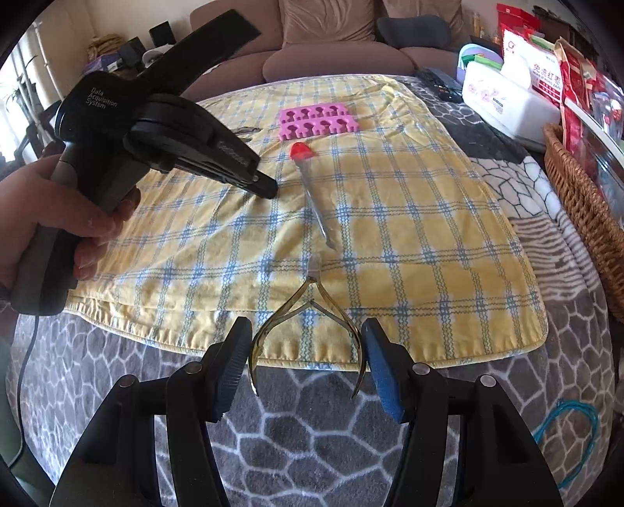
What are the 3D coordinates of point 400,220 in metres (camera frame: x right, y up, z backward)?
(0.074, 0.030, -0.178)

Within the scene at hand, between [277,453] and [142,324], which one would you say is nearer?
[277,453]

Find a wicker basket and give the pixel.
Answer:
(585,211)

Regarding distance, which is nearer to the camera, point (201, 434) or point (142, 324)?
point (201, 434)

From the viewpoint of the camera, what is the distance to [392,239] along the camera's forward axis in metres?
0.169

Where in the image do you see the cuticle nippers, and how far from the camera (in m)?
(313, 268), 0.161 m

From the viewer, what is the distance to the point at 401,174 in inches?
8.17

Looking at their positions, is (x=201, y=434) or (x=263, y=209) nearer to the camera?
(x=201, y=434)

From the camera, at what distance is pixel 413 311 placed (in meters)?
0.136

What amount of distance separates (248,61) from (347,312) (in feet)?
3.985

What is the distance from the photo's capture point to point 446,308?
0.435 feet

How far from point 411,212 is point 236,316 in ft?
0.511

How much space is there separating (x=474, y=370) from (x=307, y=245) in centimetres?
14.5

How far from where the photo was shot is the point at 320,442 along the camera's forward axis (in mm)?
104

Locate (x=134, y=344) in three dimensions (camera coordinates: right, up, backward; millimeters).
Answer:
(-140, -69, -149)

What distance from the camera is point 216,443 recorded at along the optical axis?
0.349 feet

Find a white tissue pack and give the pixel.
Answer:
(507,101)

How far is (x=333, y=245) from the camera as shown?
17.3 cm

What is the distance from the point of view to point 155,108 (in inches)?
3.00

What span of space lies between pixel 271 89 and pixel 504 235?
0.487m

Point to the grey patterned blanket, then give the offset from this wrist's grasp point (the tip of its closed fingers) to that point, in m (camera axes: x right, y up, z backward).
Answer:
[312, 429], offset (0.002, -0.058, 0.021)
